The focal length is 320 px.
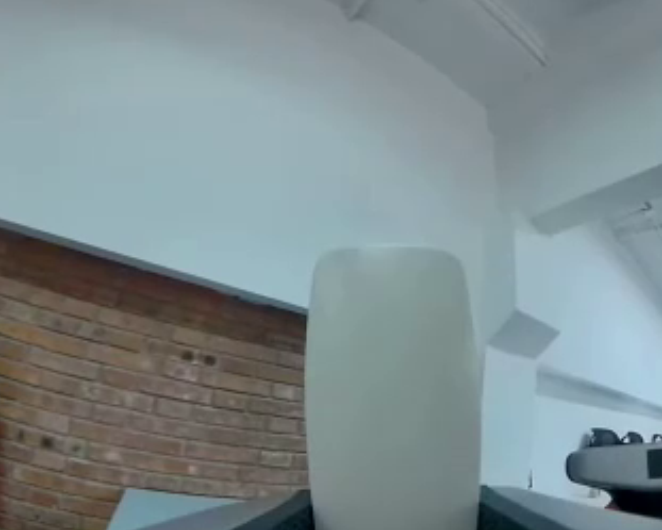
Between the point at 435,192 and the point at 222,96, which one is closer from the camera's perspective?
the point at 222,96

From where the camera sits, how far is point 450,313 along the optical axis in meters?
0.089

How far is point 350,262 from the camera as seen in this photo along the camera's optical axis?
9.7 cm

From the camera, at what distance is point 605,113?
47.69 inches

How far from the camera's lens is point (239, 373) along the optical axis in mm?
1037

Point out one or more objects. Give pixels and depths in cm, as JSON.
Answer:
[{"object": "handset", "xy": [390, 473], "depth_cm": 7.1}]

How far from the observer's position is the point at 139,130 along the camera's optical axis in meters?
1.023

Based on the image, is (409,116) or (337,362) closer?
(337,362)

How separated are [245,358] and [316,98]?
1090 mm

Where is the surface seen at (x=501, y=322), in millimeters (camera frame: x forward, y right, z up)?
(1241, 728, -229)

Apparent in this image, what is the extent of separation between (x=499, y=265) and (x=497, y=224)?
0.783 feet

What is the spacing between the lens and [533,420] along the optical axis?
1.255m

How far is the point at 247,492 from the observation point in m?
0.902

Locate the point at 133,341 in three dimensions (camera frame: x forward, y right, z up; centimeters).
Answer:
(94.0, -62.8, -21.5)

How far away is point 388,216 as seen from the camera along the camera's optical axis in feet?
4.353

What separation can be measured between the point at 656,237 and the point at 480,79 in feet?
7.995

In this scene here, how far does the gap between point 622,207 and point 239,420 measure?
1.874 meters

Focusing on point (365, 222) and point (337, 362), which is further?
point (365, 222)
